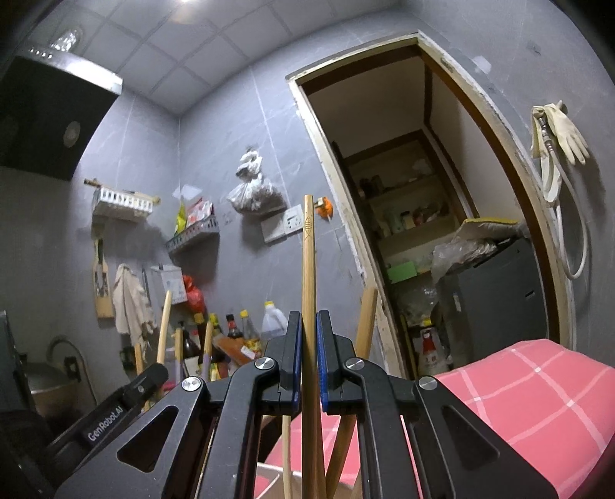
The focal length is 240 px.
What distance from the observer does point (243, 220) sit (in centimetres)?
91.5

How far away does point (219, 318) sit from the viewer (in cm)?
92.9

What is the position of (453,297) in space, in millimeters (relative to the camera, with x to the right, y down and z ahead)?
(744, 207, 1003)

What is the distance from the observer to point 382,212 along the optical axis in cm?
197.7

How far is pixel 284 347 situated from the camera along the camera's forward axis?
90 millimetres

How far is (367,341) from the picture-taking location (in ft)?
0.345

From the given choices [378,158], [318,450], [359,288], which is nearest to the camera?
[318,450]

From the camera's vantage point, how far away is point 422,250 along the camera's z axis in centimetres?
183.8

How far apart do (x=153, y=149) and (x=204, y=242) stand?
2.065 ft

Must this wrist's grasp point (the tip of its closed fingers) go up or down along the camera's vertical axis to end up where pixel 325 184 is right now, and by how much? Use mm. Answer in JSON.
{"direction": "up", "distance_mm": 288}

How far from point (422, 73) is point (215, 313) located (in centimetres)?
193.5

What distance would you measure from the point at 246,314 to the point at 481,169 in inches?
60.67

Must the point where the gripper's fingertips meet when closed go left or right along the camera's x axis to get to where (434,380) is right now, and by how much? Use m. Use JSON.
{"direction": "right", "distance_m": 0.043}

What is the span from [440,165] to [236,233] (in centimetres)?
177.8

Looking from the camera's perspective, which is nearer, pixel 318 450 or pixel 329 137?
pixel 318 450

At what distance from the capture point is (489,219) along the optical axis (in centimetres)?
88.7

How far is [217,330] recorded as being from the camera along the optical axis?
2.653 feet

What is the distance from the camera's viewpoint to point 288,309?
81.2cm

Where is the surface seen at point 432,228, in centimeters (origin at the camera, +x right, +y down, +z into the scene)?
(108.6, -23.9, 180.6)

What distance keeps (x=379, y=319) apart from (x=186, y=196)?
41.34 inches

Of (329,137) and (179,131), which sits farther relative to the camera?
(329,137)

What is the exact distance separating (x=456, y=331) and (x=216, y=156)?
5.200ft

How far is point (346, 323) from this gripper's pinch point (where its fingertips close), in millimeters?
644

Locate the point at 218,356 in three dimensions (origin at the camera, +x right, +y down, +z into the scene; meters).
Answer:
(-0.291, 0.338, 0.708)

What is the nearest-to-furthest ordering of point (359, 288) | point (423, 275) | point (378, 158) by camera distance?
point (359, 288) → point (423, 275) → point (378, 158)

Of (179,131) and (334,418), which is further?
(179,131)

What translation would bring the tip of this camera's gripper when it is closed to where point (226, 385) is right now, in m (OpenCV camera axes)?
(-0.028, 0.008, -0.060)
